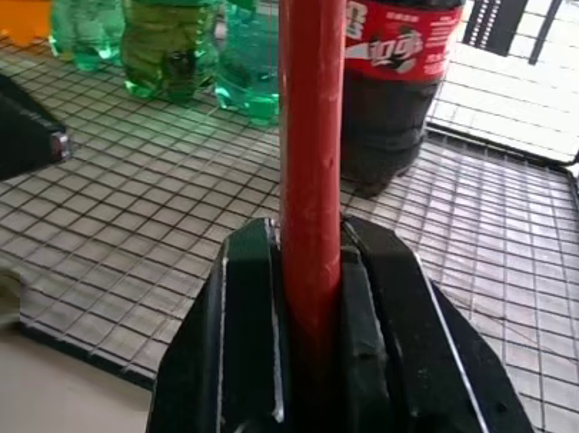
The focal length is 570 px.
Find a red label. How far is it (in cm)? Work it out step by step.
Pixel: (396, 43)
Edge pixels: (394, 79), (405, 7)
Size in the image = √((405 - 394)² + (79 - 7)²) = 73 px
Actual size ≈ 3.0 cm
Depth = focal length × actual size / size in the image = 570 × 3.0 / 73 = 23.4 cm
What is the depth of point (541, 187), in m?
0.320
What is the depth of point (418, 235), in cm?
26.5
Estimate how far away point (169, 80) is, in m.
0.333
